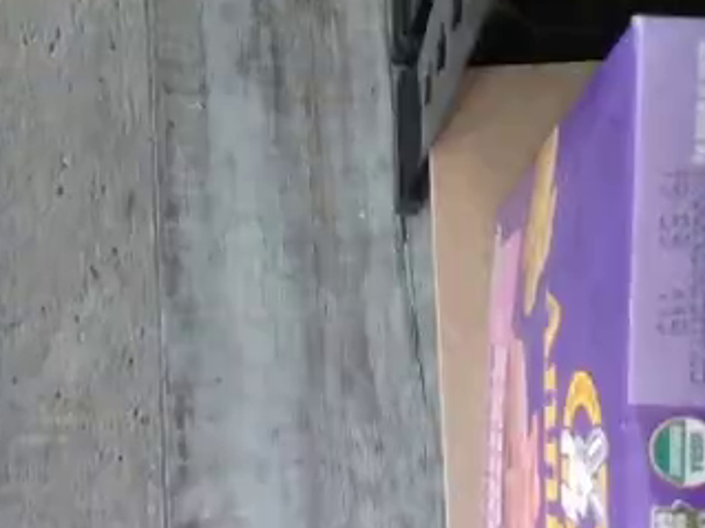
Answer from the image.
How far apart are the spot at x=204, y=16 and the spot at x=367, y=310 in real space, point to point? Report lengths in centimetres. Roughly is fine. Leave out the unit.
12
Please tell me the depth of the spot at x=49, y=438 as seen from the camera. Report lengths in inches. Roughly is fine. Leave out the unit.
18
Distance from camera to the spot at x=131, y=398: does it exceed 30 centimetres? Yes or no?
Yes.
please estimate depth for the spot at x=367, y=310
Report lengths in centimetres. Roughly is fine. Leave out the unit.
47
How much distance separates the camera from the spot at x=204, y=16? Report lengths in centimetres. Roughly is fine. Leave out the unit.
48
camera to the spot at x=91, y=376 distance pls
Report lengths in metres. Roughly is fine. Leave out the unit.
0.46
